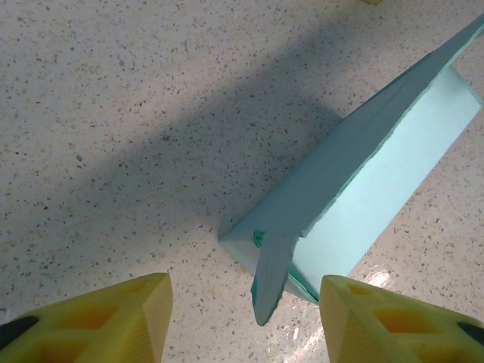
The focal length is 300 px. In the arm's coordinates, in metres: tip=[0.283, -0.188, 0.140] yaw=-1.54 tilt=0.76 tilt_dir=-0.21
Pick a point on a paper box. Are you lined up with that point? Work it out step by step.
Paper box: at (311, 247)
Where the gripper would land if lowered vertically: (209, 272)
Offset right in the image ≈ 0.037 m
Offset up in the image ≈ 0.015 m
Image right, in the arm's axes = (cos(yaw), sin(yaw)) = (cos(-1.54), sin(-1.54)) = (0.031, -1.000)
Image up, in the arm's axes = (-sin(yaw), cos(yaw)) = (1.000, 0.031)
Move = offset right · image right + offset up · image up = 0.037 · (0.031, -1.000) + 0.015 · (1.000, 0.031) = (0.016, -0.037) m
New position = tip + move = (0.283, -0.188) + (0.016, -0.037) = (0.299, -0.225) m
Distance to move = √(0.016² + (-0.037)²) = 0.040 m
Lined up (within 0.02 m)? 0.040 ≥ 0.02, so no
